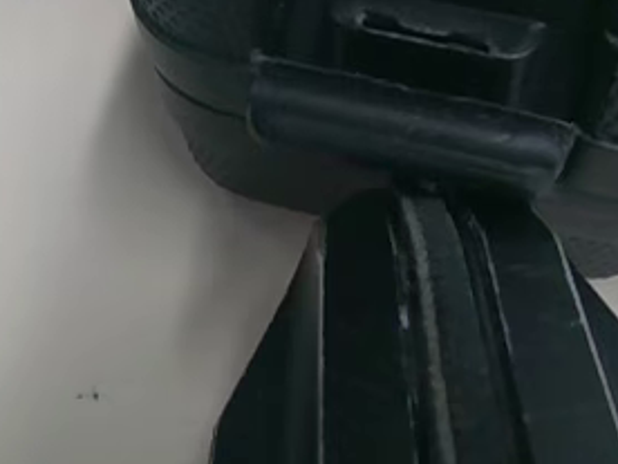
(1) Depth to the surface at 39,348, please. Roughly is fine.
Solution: 13 centimeters.
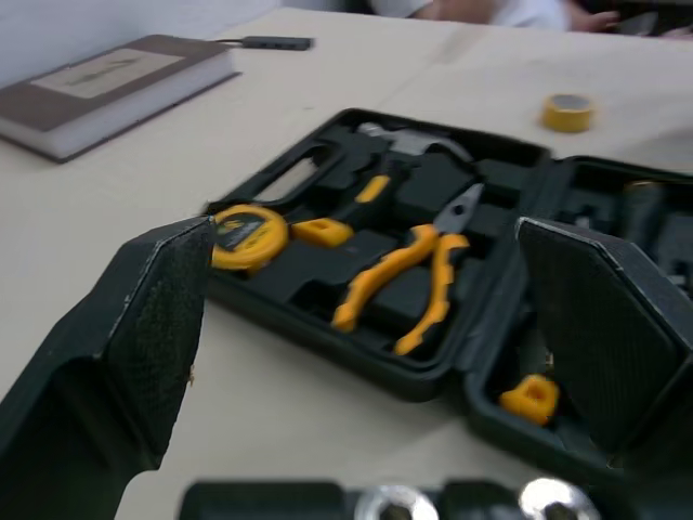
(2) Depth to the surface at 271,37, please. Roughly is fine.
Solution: 68 centimeters.
